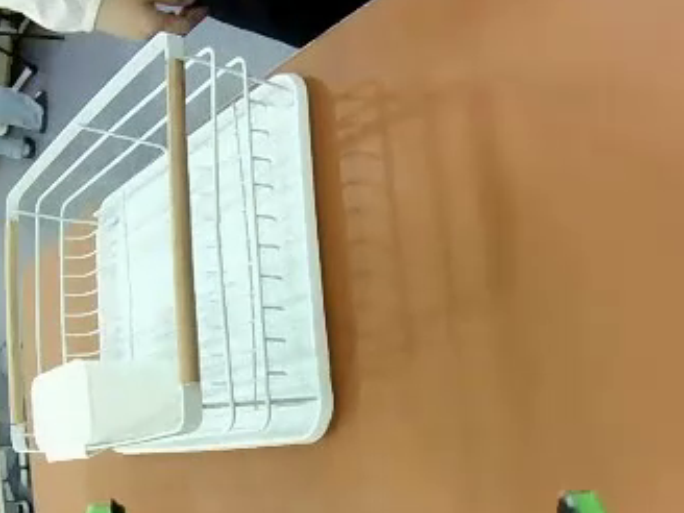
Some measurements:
depth at the spot at pixel (403, 511) - 51.7 cm
farther from camera (the spot at pixel (322, 509) vs the table at (566, 240)) - The spot at pixel (322, 509)
the box at (88, 407) camera range - 59.9 cm
depth at the spot at pixel (349, 57) - 61.5 cm
closest to lens, the spot at pixel (357, 96) or the spot at pixel (38, 61) - The spot at pixel (357, 96)
the spot at pixel (545, 119) camera depth - 45.9 cm
range to the spot at pixel (61, 407) - 64.0 cm
